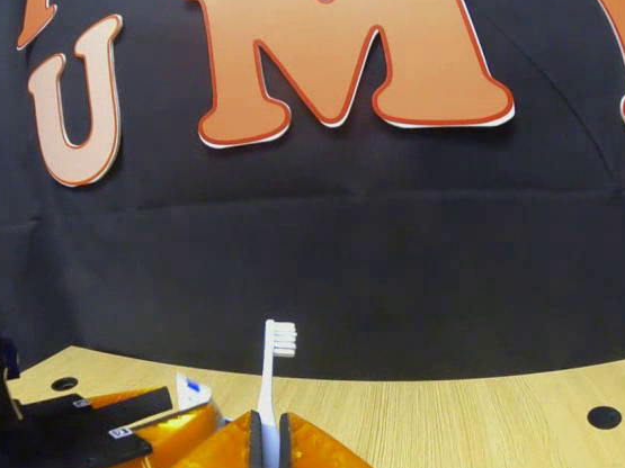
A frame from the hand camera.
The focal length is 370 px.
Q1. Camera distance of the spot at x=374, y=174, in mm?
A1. 385

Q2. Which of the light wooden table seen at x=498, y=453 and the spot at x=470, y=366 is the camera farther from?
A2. spot at x=470, y=366

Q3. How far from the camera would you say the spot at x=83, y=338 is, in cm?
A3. 63.4

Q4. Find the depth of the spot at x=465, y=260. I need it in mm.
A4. 388

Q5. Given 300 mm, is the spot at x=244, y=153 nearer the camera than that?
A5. No

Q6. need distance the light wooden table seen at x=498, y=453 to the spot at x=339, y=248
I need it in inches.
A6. 13.3

